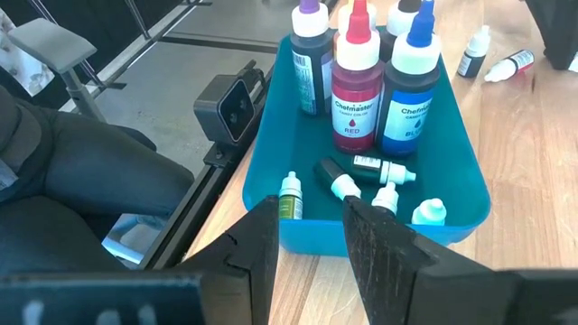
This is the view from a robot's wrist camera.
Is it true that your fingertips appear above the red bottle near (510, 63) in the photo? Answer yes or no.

No.

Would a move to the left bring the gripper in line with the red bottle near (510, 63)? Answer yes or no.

No.

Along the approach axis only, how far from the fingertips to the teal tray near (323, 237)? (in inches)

1.7

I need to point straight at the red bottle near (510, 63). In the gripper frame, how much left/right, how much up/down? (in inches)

7.8 to the right, then 1.8 up

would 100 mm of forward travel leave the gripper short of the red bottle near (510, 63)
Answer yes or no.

Yes.

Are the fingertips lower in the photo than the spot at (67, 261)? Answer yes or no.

No.

